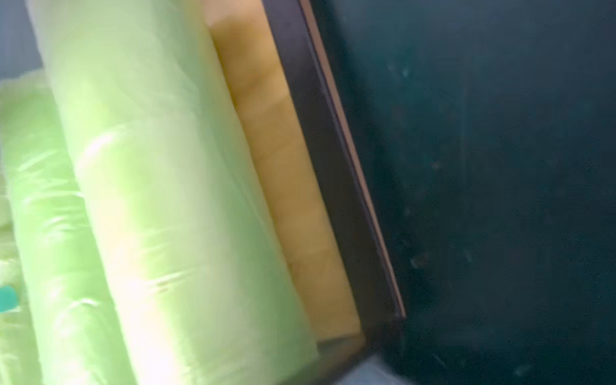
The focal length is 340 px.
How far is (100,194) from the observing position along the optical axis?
0.321 ft

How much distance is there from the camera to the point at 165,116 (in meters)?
0.10

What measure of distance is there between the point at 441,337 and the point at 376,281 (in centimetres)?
2.3

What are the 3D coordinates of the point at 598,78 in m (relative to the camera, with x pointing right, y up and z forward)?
(0.067, 0.024, 0.079)

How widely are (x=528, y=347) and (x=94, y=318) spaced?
0.428 feet

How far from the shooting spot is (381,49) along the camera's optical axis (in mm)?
110

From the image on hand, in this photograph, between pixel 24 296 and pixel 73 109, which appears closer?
pixel 73 109

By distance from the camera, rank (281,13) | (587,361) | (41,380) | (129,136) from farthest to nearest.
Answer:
1. (41,380)
2. (281,13)
3. (129,136)
4. (587,361)

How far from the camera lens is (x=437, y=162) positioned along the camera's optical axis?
98mm

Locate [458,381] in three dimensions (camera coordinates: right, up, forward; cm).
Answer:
(4.2, -4.9, 9.0)

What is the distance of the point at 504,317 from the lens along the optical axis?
0.09m

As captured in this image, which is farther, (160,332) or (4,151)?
(4,151)

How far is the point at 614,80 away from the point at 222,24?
0.13 m

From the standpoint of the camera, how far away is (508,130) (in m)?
0.09

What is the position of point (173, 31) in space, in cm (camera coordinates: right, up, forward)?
(-4.1, 4.5, 10.9)

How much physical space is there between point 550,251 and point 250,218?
7.8 cm

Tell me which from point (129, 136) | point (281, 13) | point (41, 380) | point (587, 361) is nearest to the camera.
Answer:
point (587, 361)

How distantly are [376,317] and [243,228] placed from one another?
4.7 centimetres

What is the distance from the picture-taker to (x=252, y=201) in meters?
0.10

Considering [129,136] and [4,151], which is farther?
[4,151]

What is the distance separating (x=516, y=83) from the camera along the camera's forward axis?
8.8cm

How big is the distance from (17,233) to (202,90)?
8.4cm

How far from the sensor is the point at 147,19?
10.7 cm
